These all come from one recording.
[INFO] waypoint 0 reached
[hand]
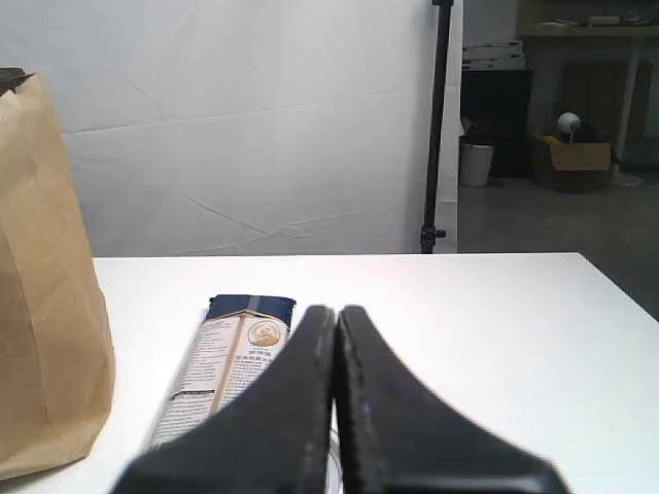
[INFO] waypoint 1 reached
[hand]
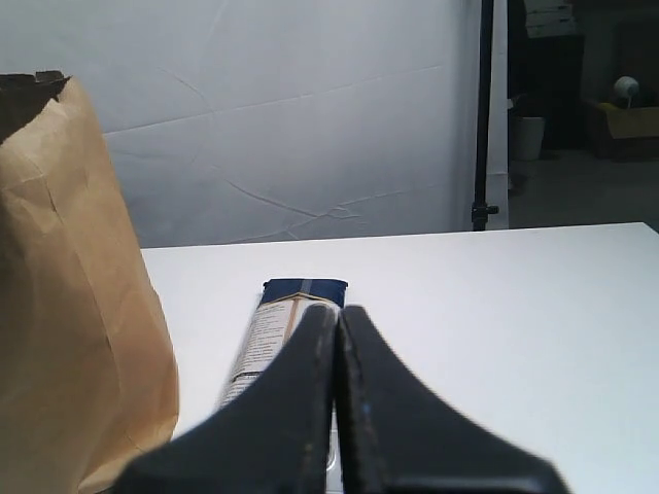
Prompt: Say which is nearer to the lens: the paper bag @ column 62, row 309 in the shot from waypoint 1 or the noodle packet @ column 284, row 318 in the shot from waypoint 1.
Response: paper bag

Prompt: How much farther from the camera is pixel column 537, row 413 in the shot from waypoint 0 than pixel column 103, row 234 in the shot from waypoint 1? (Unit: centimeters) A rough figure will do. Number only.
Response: 10

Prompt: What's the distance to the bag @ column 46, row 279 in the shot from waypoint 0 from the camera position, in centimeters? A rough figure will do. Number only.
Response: 33

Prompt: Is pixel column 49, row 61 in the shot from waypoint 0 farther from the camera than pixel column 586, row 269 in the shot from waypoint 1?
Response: Yes

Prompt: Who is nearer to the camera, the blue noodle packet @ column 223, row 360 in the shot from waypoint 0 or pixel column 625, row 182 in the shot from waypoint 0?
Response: blue noodle packet @ column 223, row 360 in the shot from waypoint 0

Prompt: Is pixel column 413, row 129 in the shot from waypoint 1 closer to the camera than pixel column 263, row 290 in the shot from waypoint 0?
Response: No

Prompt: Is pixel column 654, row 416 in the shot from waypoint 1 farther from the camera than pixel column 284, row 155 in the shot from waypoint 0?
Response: No

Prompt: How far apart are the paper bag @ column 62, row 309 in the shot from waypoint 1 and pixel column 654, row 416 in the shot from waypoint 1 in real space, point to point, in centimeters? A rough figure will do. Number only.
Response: 44

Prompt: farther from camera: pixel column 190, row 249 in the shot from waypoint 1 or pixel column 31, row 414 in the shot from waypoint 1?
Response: pixel column 190, row 249 in the shot from waypoint 1

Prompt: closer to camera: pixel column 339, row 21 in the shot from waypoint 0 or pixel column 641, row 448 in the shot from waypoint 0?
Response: pixel column 641, row 448 in the shot from waypoint 0

